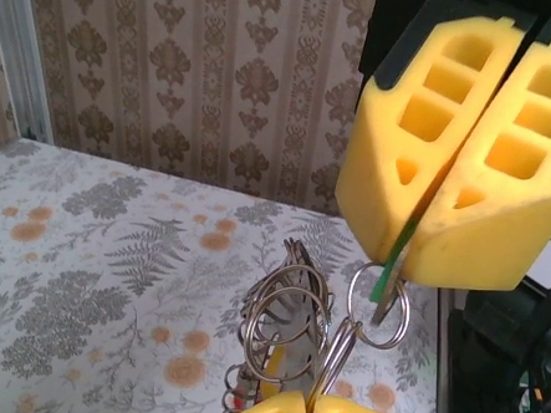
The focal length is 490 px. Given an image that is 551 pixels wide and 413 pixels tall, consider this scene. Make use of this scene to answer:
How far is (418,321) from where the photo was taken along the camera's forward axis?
57.5 centimetres

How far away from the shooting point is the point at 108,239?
0.642 meters

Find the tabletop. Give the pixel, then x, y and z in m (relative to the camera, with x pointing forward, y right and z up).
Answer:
(47, 315), at (0.524, -0.245, -0.117)

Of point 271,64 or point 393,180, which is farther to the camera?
point 271,64

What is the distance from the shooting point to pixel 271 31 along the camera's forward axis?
0.703 metres

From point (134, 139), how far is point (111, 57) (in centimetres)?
13.9

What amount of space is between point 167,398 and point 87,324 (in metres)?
0.132

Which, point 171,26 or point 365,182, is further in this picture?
point 171,26

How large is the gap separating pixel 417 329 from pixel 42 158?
0.631 meters

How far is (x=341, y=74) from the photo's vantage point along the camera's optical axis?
2.301 ft

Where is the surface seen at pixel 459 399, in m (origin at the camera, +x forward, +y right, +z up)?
(0.472, 0.188, -0.197)

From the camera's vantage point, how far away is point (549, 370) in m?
0.528

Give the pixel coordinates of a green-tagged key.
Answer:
(386, 280)

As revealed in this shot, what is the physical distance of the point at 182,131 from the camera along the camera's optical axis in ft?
2.722

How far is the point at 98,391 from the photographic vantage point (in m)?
0.452

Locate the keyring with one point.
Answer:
[286,334]

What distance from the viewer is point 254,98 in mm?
761

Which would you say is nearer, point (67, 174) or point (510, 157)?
point (510, 157)

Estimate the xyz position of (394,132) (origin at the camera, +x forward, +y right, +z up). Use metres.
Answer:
(0.104, 0.026, 0.016)

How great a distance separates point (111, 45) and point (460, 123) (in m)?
0.783
